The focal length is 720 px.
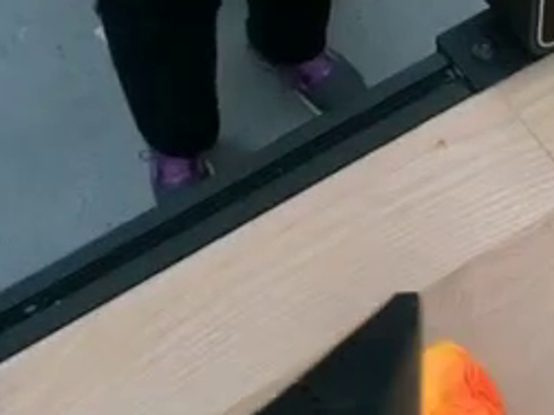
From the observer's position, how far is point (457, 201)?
19.9 cm

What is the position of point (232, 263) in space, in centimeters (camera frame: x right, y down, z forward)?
(-1.1, 1.6, 20.8)

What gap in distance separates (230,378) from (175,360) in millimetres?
16

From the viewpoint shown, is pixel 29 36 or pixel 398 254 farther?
pixel 29 36

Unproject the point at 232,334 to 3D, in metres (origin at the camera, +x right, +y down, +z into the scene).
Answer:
(-0.011, 0.034, 0.200)

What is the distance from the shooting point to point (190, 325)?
20.4 centimetres

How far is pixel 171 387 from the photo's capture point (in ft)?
0.652

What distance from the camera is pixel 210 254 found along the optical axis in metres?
0.211

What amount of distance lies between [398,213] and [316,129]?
0.124 feet

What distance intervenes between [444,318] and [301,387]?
0.122 m

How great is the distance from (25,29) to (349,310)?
4.172 ft

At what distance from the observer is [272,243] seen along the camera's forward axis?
208 mm

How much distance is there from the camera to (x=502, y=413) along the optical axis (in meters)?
0.156

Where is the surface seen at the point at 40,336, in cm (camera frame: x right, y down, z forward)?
(-6.4, 3.6, 21.4)

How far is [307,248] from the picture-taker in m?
0.204

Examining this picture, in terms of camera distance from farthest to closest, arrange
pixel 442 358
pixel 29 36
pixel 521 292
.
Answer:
1. pixel 29 36
2. pixel 521 292
3. pixel 442 358

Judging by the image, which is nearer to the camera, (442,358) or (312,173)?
(442,358)

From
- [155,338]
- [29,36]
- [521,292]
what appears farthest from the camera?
[29,36]

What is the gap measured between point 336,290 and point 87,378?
0.233 feet

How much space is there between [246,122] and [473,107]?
92.7cm

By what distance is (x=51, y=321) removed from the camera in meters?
0.215

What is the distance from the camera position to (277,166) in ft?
0.715
